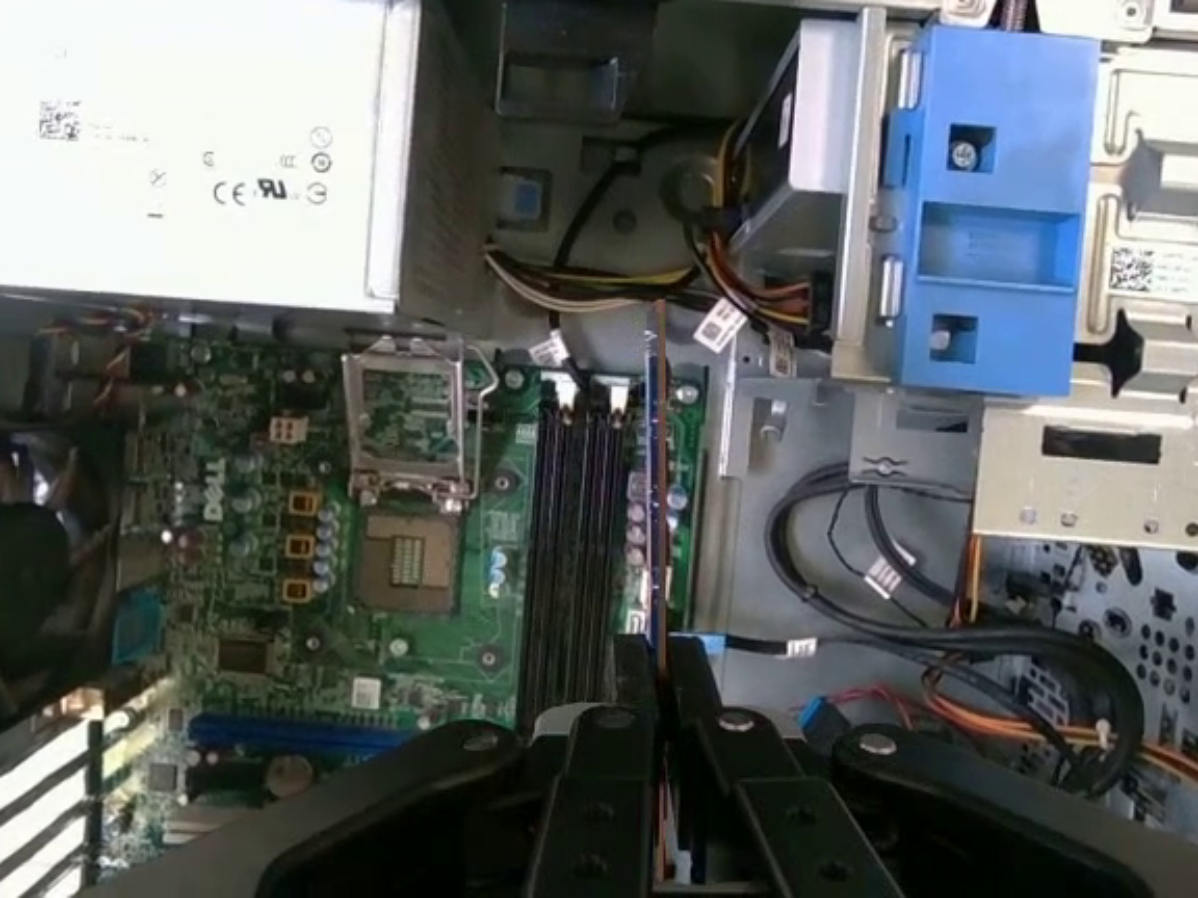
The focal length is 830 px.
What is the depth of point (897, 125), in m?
0.192
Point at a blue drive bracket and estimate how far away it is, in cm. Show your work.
Position in the image: (984, 181)
Edges: (967, 388), (998, 32)
Size in the image = √((998 − 967)² + (388 − 32)²) = 357 px
Physical size ≈ 8.1 cm
Depth = focal length × physical size / size in the image = 830 × 8.1 / 357 = 18.8 cm
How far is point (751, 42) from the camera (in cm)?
22.5
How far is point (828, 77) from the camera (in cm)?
19.5
